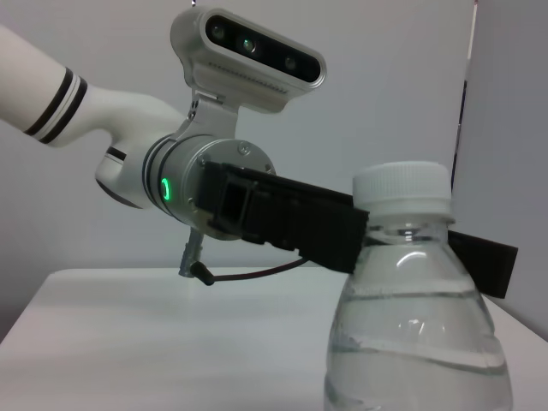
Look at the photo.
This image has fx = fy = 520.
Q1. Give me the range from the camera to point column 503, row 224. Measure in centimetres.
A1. about 70.3 centimetres

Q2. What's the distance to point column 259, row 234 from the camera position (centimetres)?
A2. about 19.4 centimetres

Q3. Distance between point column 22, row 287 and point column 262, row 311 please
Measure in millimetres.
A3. about 354 millimetres

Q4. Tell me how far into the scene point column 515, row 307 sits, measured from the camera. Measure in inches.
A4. about 26.8 inches

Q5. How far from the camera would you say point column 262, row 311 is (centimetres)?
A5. about 62.5 centimetres

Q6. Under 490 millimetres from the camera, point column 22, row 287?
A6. no

